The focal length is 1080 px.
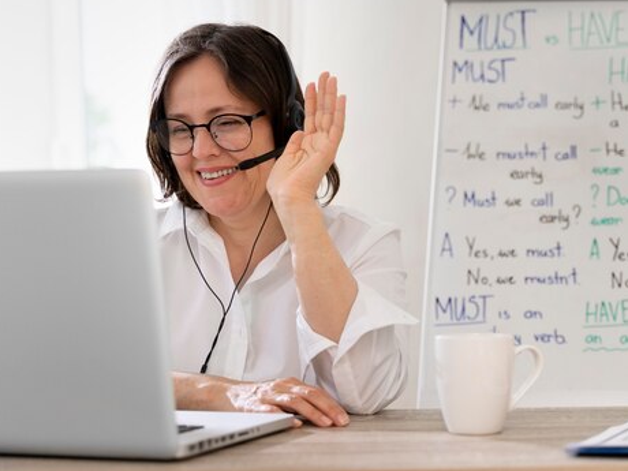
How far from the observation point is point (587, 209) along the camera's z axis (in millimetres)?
2630

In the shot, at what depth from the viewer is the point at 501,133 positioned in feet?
8.67

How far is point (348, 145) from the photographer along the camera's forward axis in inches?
114

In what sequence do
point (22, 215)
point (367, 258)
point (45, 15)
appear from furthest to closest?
point (45, 15)
point (367, 258)
point (22, 215)

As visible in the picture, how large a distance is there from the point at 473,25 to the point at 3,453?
6.42ft

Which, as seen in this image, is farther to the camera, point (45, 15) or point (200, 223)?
point (45, 15)

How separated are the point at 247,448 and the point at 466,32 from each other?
1.85m

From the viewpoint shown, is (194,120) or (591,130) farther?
(591,130)

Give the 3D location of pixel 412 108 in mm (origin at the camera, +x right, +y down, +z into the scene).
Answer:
(264, -339, 2878)

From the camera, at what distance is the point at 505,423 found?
3.87 feet

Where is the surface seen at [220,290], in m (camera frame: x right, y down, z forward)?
(-0.16, 0.09, 1.80)

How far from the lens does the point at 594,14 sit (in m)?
2.66

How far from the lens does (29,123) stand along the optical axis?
3.02 m

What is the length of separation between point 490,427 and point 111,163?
2.22 meters

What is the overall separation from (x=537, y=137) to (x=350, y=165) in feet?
1.70

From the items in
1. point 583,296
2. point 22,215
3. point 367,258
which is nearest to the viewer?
point 22,215

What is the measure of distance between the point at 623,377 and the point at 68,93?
172 centimetres

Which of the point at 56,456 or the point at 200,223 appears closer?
the point at 56,456

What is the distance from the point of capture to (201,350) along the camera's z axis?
1765 millimetres

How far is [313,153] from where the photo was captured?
61.9 inches

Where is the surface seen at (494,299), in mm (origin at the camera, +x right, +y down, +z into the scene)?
(438, 155, 2613)

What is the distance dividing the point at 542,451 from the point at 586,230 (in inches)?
68.4

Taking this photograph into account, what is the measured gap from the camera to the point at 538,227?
2623 mm
